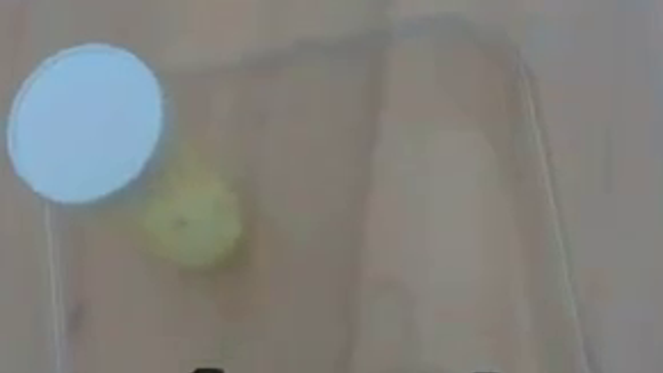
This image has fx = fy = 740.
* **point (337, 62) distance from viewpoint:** 17 centimeters
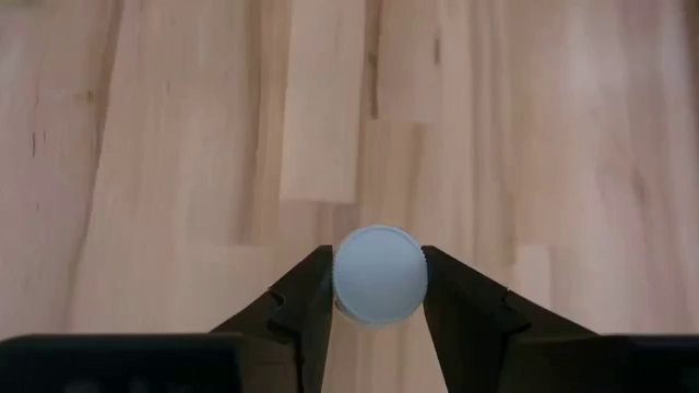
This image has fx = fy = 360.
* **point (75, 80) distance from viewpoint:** 19 centimeters
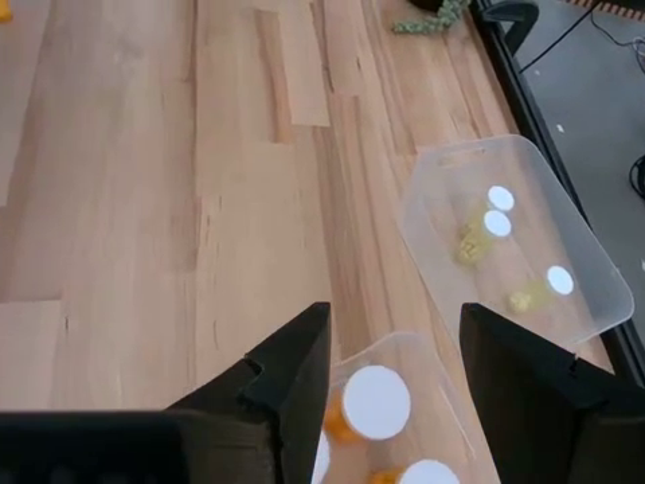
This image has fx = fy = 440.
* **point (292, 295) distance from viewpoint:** 37 centimeters
